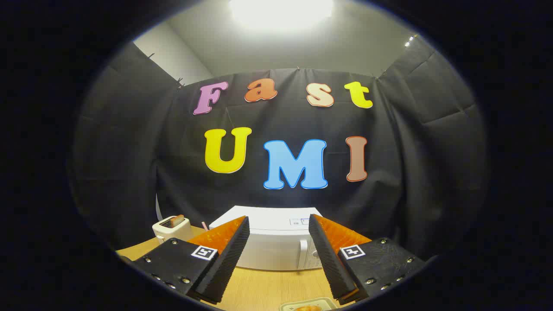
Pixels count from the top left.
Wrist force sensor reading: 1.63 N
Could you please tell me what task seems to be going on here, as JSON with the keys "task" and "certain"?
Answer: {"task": "approaching a white box-shaped object on a table with a gripper", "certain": false}
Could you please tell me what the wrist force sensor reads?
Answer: 1.63 N
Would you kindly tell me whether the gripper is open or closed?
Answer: The gripper is open, with a clear gap between its two fingers.
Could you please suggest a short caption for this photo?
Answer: Gripper facing a "Fast UMI" backdrop
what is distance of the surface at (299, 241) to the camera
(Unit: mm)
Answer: ~355 mm
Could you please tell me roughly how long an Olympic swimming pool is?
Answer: 50 metres
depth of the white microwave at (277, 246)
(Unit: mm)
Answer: ~355 mm
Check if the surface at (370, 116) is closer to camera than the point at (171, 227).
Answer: no
